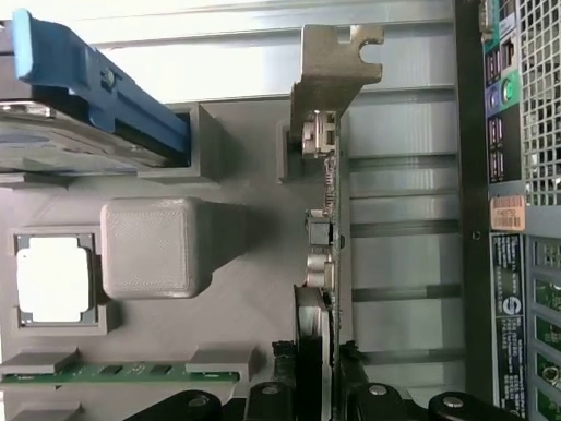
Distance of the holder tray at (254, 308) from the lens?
Around 261 millimeters
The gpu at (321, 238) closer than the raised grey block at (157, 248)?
No
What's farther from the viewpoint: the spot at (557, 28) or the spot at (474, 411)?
The spot at (557, 28)
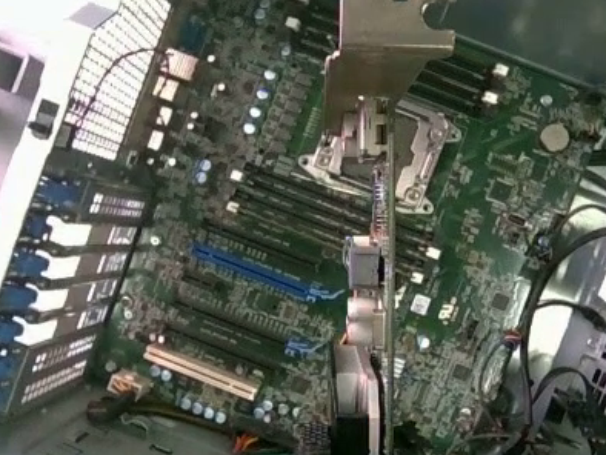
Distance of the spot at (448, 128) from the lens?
Around 432 millimeters
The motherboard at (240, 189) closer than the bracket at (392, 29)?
No
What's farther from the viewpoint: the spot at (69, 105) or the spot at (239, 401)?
The spot at (239, 401)
